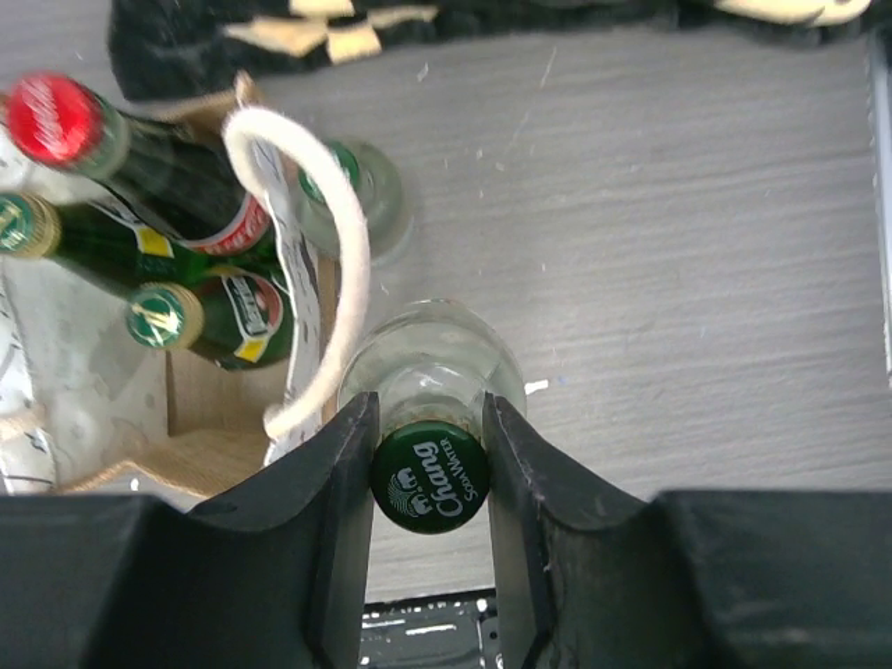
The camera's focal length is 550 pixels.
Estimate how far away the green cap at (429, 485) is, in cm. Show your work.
Physical size ≈ 2.5 cm
Opposite edges: (429, 421), (429, 533)
Apparent size = 533 − 421 = 112 px
Distance = focal length × physical size / apparent size = 550 × 2.5 / 112 = 12.3 cm
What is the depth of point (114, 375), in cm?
34.2
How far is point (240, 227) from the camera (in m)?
0.271
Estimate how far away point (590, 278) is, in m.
0.411
